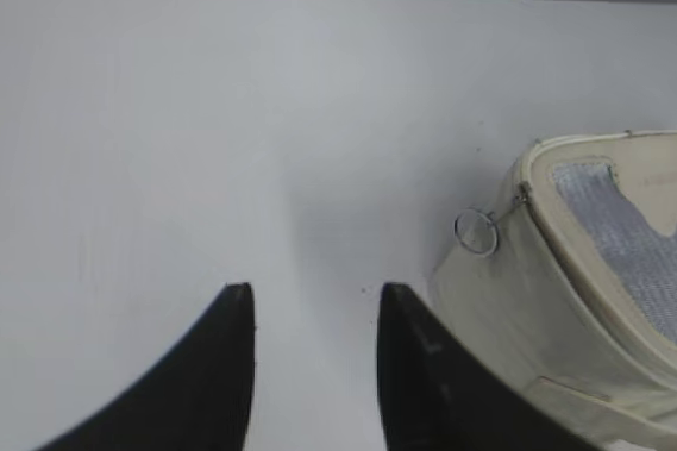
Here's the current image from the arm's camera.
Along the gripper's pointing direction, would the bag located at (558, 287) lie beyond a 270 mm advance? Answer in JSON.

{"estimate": false}

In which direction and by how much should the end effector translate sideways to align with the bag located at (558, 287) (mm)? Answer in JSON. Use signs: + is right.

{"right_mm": 124}

